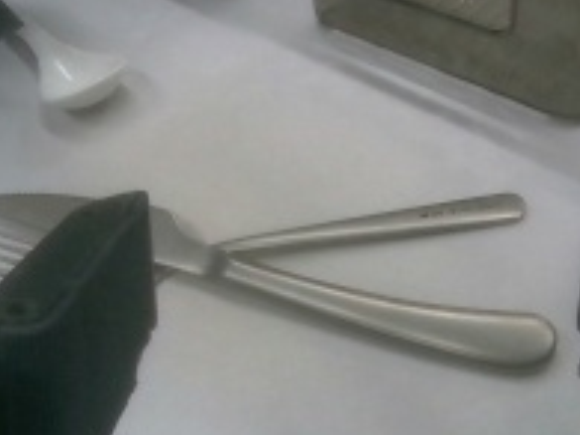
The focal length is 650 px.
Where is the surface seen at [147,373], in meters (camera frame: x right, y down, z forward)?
(-0.046, 0.050, 0.211)

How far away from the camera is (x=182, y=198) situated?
0.865ft

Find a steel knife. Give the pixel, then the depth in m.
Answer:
[394,314], 0.208 m

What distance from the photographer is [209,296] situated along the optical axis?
0.229m

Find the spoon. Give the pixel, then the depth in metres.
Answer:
(72, 78), 0.312 metres

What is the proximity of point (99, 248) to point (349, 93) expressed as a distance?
0.733 ft

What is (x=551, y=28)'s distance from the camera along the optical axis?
23.2 cm

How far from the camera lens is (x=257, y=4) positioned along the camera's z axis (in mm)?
357

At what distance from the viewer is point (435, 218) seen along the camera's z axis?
0.765 ft

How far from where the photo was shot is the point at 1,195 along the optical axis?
10.97 inches

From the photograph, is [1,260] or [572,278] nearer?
[572,278]

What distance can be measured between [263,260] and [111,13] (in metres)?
0.217

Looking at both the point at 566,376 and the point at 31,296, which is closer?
the point at 31,296

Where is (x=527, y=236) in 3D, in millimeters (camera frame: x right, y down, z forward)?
(83, 7, 223)

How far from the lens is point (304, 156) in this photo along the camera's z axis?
268 millimetres

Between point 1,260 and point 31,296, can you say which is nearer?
point 31,296

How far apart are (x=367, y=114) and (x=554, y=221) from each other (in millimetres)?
94

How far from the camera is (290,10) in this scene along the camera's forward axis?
0.349 m

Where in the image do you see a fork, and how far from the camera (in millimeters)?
[379,224], 235 millimeters

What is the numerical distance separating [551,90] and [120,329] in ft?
0.710
